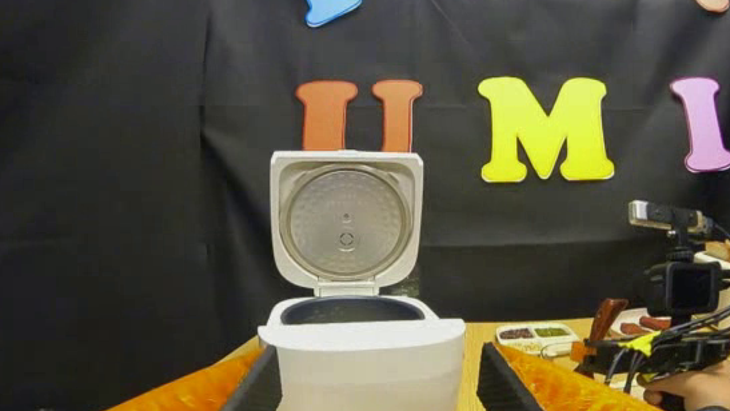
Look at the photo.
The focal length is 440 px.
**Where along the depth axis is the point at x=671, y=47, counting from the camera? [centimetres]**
about 80.6 centimetres

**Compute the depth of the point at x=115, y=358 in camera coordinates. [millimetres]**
about 735 millimetres

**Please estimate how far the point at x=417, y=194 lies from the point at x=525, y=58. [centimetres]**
about 58.7 centimetres

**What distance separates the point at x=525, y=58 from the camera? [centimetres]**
about 92.6 centimetres

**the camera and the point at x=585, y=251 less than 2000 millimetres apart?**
yes

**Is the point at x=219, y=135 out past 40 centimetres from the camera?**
yes

